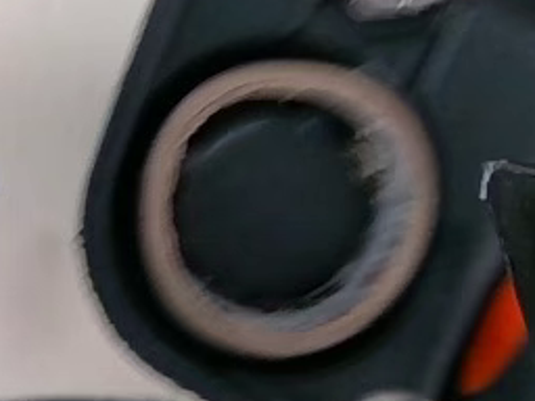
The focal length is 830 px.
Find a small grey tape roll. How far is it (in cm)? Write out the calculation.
Position in the image: (287, 207)
Opposite edges: (288, 61), (288, 358)
Span in the image = 358 - 61 = 297 px
Actual span ≈ 4.5 cm
Depth = focal length * actual span / span in the image = 830 * 4.5 / 297 = 12.6 cm
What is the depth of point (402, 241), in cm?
12.9
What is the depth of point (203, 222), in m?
0.13
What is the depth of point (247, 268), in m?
0.13
